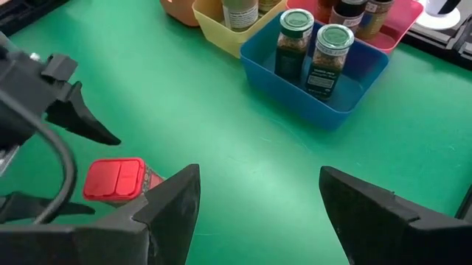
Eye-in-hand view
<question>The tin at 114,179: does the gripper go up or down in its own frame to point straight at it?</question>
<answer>Down</answer>
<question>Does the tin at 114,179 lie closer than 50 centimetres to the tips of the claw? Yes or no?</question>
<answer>Yes</answer>
